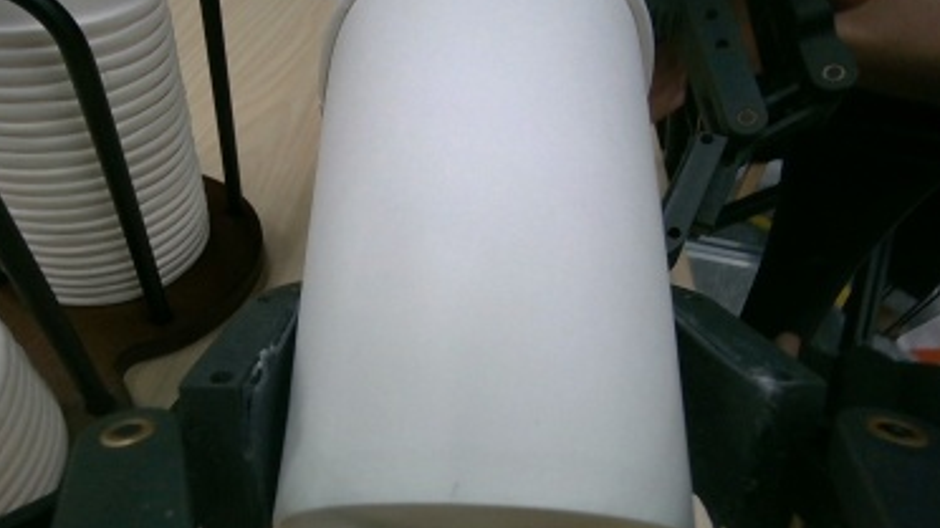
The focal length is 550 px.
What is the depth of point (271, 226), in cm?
25.9
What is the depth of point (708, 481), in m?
0.075
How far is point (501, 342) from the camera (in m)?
0.061
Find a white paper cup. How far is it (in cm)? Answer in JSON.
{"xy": [486, 438], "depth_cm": 5.7}
